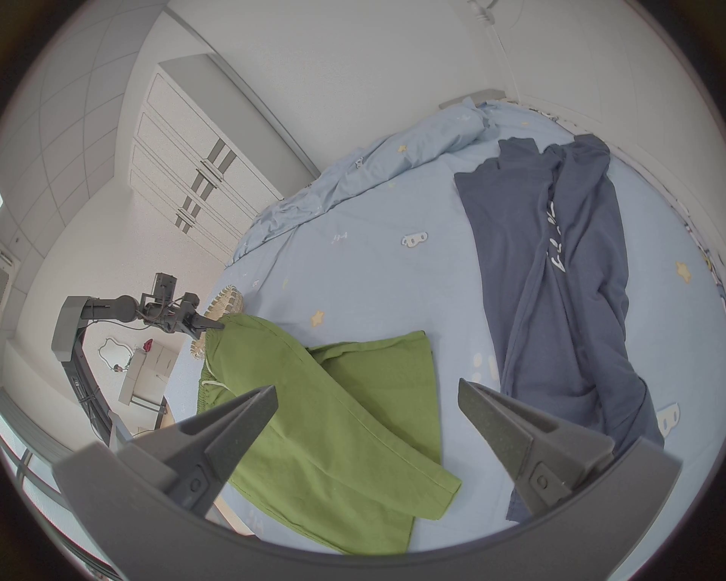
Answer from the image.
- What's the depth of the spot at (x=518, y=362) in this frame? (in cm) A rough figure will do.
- Approximately 15 cm.
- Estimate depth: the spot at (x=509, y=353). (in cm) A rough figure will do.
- Approximately 16 cm.
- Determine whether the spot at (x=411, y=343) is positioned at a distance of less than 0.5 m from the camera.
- Yes.
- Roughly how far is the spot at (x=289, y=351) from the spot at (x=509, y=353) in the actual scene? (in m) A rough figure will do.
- Approximately 0.29 m.
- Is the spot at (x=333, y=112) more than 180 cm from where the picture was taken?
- No.
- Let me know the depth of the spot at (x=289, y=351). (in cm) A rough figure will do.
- Approximately 29 cm.
